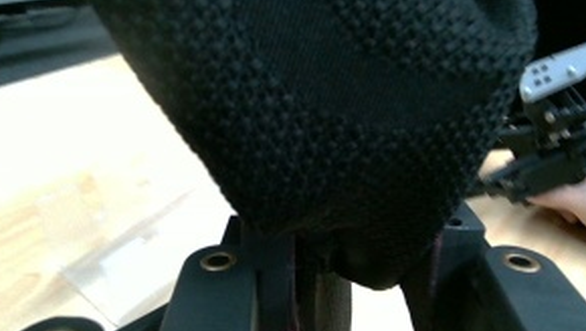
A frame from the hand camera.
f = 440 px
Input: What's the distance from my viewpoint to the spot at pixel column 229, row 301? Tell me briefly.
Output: 6.5cm from the camera.
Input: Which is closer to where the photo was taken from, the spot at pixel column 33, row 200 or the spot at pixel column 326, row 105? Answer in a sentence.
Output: Pretty sure it's the spot at pixel column 326, row 105.
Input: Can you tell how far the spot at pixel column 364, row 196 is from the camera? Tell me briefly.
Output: About 6.1cm from the camera.
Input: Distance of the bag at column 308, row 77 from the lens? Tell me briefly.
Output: Roughly 5.2cm from the viewpoint.
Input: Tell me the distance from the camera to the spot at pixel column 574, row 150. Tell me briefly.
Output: 37.1cm, roughly.
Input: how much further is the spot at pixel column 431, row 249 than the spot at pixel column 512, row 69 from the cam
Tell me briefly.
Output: Just about 2.1cm.
